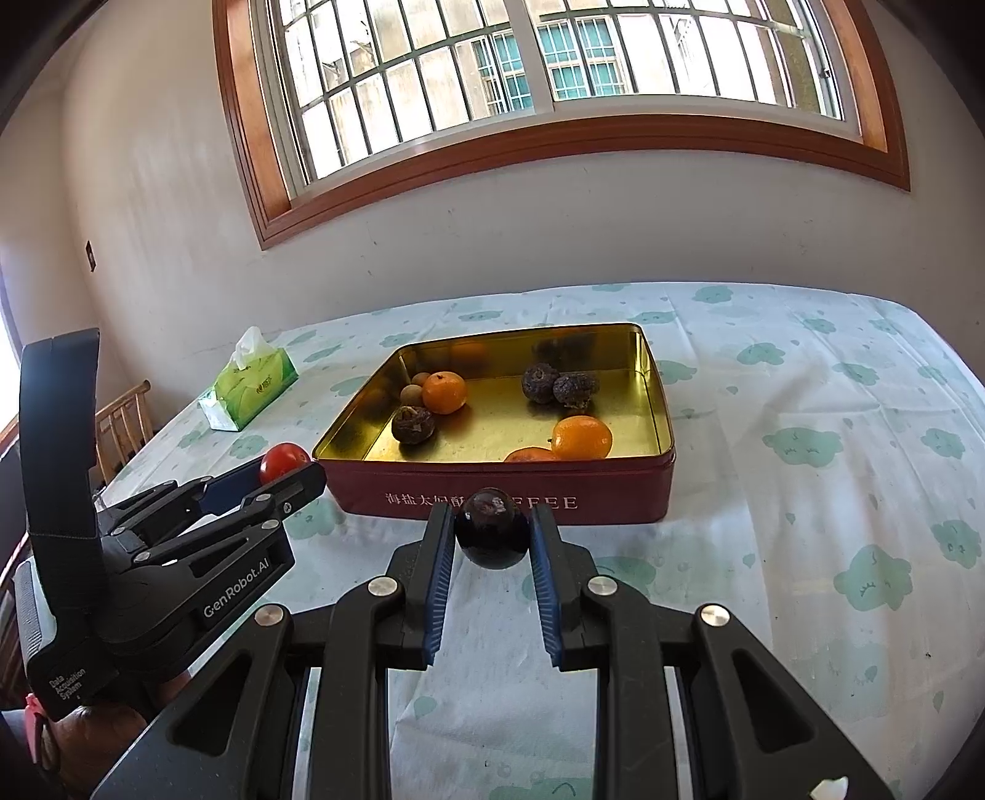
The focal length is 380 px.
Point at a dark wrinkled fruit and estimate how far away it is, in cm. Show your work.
Pixel: (538, 379)
Edges: (534, 401), (543, 363)
Size in pixels = √((543 − 534)² + (401 − 363)²) = 39 px
Physical size ≈ 3.6 cm
Depth = focal length × physical size ÷ size in pixels = 380 × 3.6 ÷ 39 = 35.1 cm
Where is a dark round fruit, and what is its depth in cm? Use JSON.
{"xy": [490, 526], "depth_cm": 11.2}
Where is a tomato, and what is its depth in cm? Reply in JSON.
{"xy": [285, 456], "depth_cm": 18.2}
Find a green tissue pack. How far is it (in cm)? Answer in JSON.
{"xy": [258, 370], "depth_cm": 45.6}
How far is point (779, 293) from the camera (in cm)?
43.2
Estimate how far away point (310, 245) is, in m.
0.80
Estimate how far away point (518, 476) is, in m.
0.20
